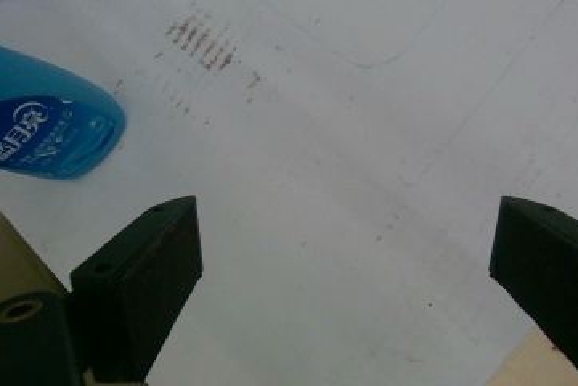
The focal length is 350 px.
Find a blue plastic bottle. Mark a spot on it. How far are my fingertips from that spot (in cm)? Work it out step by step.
Where the fingertips would meet: at (340, 213), depth ~ 11.2 cm
Blue plastic bottle: at (47, 118), depth ~ 24.6 cm
Ahead = object depth - fingertip depth = 24.6 - 11.2 = 13.4 cm
Right of the fingertips ~ -19.7 cm
Down from the fingertips ~ -5.9 cm
Total distance = sqrt(ahead**2 + right**2 + down**2) = sqrt(13.4**2 + (-19.7)**2 + (-5.9)**2) = 24.5 cm
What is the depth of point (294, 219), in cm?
27.3
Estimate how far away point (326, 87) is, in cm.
28.4
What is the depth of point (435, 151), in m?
0.262
